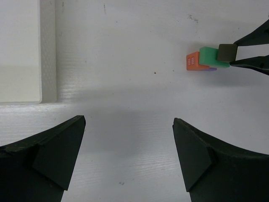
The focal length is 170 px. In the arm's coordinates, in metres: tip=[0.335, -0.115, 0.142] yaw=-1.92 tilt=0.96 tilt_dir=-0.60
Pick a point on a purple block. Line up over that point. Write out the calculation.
Purple block: pixel (209, 69)
Going straight down, the gripper lands at: (104, 115)
Error right in the picture ~ 0.201 m
Error up in the picture ~ 0.088 m
Picture right, in the arm's axes = (cos(yaw), sin(yaw)) = (cos(-1.92), sin(-1.92)) = (-0.342, -0.940)
Picture up, in the arm's axes = (-sin(yaw), cos(yaw)) = (0.940, -0.342)
Move = error right * picture right + error up * picture up = 0.201 * (-0.342, -0.940) + 0.088 * (0.940, -0.342) = (0.014, -0.219) m
Goal = tip + move = (0.335, -0.115) + (0.014, -0.219) = (0.349, -0.334) m
Length of the move = sqrt(0.014**2 + (-0.219)**2) = 0.219 m
Lined up to begin with (within 0.02 m)? 0.219 >= 0.02, so no
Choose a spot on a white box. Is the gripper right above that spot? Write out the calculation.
White box: pixel (20, 50)
Going straight down, the gripper lands at: (104, 115)
Error right in the picture ~ -0.122 m
Error up in the picture ~ 0.093 m
Picture right, in the arm's axes = (cos(yaw), sin(yaw)) = (cos(-1.92), sin(-1.92)) = (-0.342, -0.940)
Picture up, in the arm's axes = (-sin(yaw), cos(yaw)) = (0.940, -0.342)
Move = error right * picture right + error up * picture up = -0.122 * (-0.342, -0.940) + 0.093 * (0.940, -0.342) = (0.129, 0.083) m
Goal = tip + move = (0.335, -0.115) + (0.129, 0.083) = (0.464, -0.032) m
Length of the move = sqrt(0.129**2 + 0.083**2) = 0.153 m
Lined up (within 0.02 m)? 0.153 >= 0.02, so no
